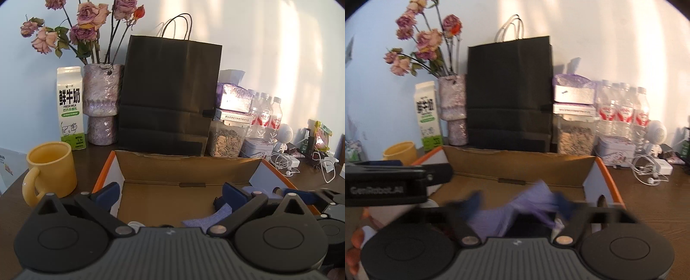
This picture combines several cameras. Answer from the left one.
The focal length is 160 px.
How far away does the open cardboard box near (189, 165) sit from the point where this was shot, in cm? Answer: roughly 31.4 cm
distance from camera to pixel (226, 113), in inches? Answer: roughly 15.3 in
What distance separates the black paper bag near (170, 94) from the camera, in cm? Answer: roughly 41.4 cm
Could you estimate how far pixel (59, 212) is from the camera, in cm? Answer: roughly 6.3 cm
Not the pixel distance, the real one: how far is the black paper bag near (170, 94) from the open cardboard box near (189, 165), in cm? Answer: roughly 20.4 cm
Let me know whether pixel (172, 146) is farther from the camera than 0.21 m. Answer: yes
